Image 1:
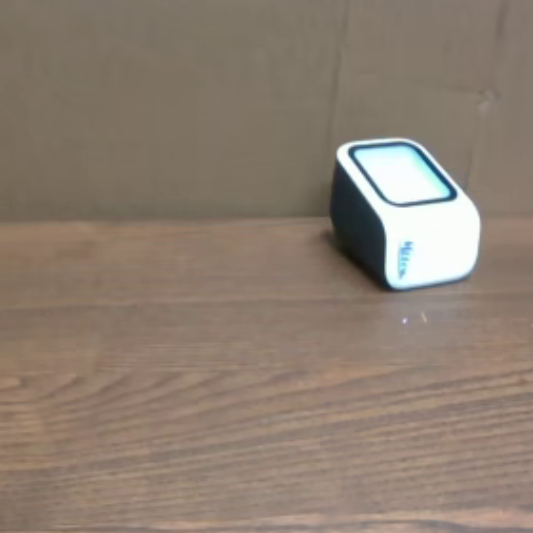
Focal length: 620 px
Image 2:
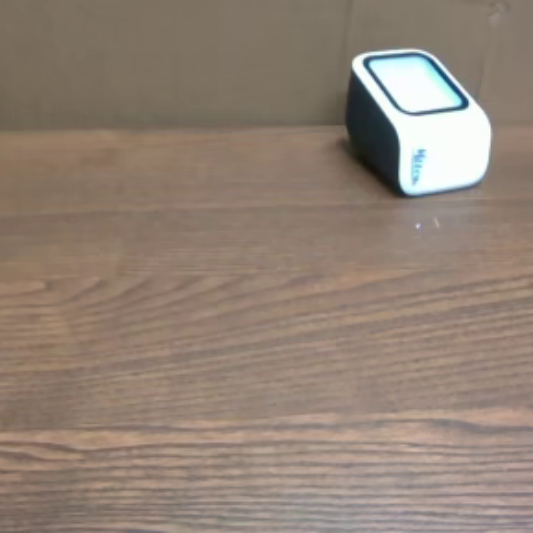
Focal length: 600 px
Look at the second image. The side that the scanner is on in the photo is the right.
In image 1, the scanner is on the right.
